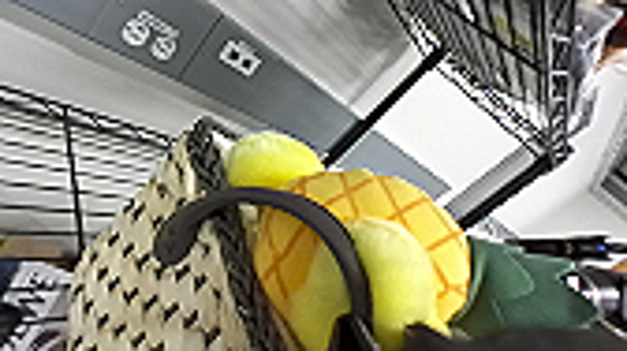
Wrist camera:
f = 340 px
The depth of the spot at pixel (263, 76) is 0.50 m.
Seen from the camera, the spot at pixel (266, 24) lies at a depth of 0.47 m.
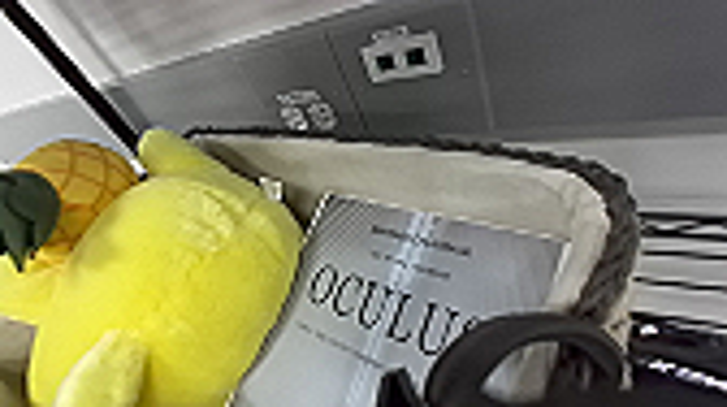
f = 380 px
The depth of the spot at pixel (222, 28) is 0.44 m.
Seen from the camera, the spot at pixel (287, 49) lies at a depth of 0.36 m.
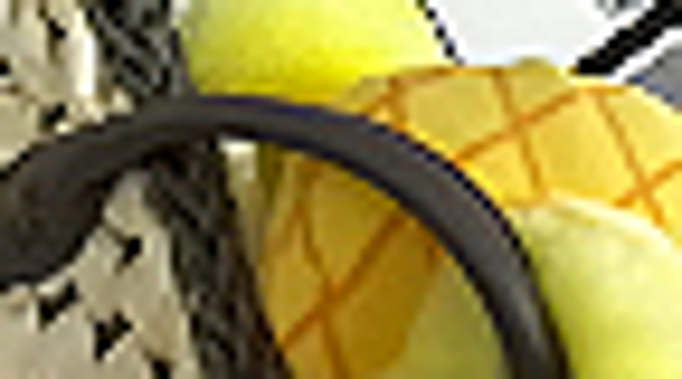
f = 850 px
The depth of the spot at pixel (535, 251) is 0.13 m.
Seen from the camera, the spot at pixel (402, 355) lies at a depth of 0.14 m.
